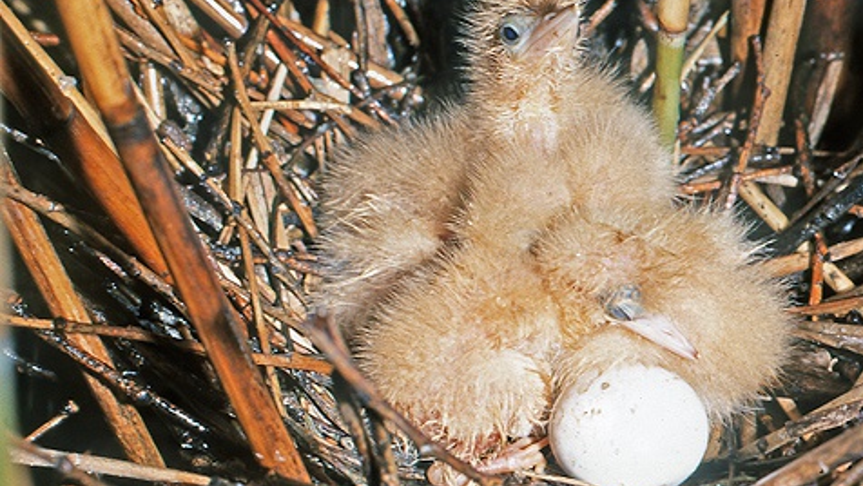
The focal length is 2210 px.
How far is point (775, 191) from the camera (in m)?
0.484
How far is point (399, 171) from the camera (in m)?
0.460
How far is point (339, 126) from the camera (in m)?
0.484
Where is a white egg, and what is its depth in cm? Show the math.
Pixel: (630, 430)
Edges: (552, 430), (709, 430)
Span in the image = 709 - 552 = 157 px
Physical span ~ 2.9 cm
Depth = focal length * physical span / span in the image = 2210 * 2.9 / 157 = 40.8 cm
